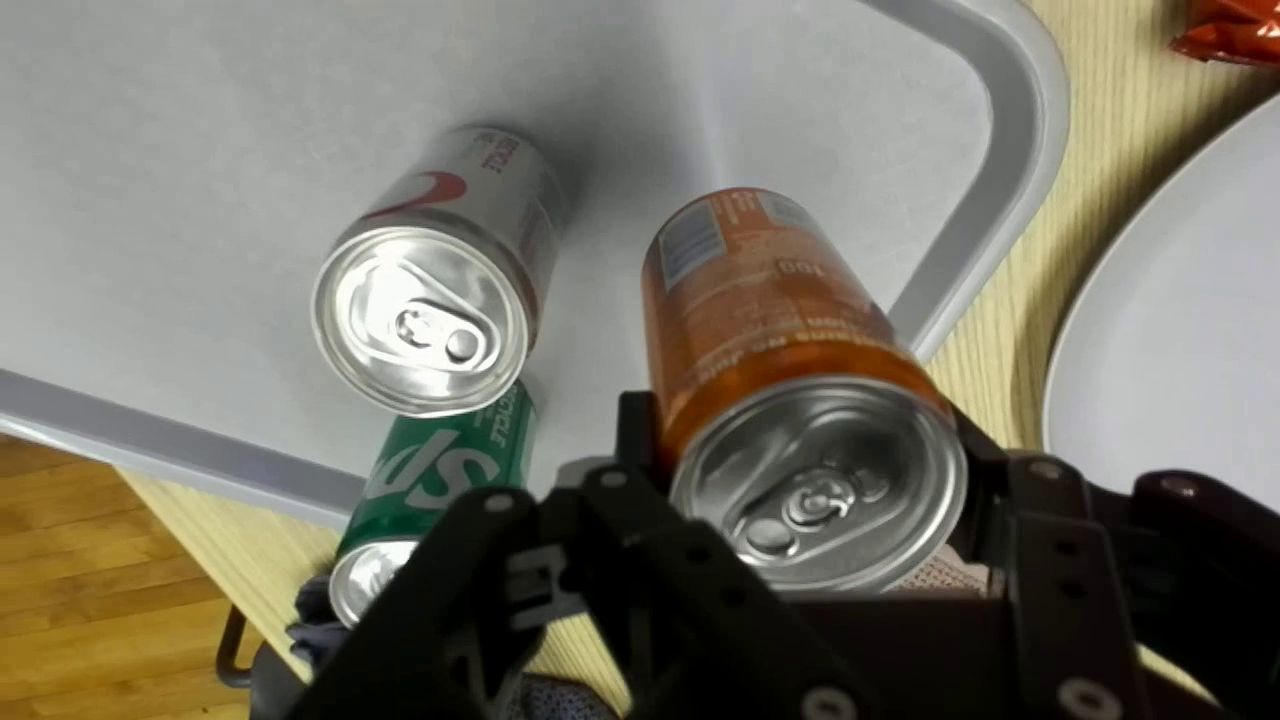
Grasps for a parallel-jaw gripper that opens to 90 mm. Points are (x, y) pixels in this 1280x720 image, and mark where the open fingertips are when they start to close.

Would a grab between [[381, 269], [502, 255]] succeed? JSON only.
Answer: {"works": false, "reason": "too_narrow"}

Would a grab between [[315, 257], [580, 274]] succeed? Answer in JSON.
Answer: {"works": true}

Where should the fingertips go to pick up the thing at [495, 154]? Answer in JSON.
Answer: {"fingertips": [[316, 209], [565, 338]]}

